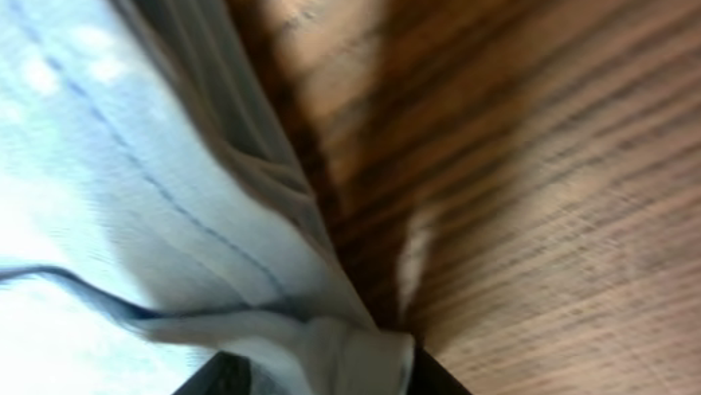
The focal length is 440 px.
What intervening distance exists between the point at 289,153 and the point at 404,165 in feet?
0.06

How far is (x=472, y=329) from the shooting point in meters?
0.09

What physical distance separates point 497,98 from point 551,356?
0.06 m

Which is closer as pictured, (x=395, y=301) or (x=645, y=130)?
(x=645, y=130)

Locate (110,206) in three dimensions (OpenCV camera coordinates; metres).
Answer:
(-0.040, 0.001, 0.070)

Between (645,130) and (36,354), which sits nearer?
(645,130)

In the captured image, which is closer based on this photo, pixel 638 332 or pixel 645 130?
pixel 645 130

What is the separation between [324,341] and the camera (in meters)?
0.08

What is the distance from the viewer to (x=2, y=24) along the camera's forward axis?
0.06 m

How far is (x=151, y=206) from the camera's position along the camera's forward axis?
0.07m

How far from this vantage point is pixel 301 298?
0.08 m

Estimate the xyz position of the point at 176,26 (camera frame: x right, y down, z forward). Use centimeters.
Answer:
(-2.3, -2.3, 5.8)

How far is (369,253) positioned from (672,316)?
2.25 inches

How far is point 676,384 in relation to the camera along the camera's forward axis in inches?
3.66

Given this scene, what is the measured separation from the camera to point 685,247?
76 mm

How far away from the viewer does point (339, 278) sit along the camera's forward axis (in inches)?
3.07

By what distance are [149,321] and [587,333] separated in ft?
0.28

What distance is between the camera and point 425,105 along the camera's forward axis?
2.61 inches

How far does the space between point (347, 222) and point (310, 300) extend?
16 mm

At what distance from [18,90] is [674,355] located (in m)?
0.12

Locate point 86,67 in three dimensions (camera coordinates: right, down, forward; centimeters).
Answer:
(-3.7, -1.8, 5.8)
